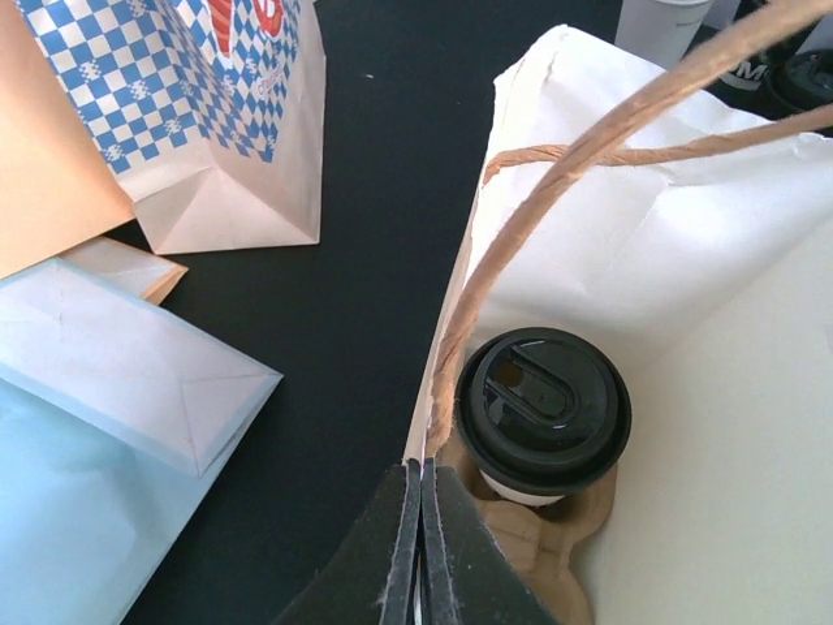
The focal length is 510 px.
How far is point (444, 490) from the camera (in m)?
0.079
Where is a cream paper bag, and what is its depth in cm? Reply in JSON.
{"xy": [61, 198], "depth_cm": 38.2}
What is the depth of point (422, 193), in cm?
49.3
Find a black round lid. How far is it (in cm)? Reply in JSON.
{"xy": [542, 397], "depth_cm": 26.4}
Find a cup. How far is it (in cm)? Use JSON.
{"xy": [657, 29], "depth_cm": 47.8}
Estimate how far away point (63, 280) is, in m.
0.382
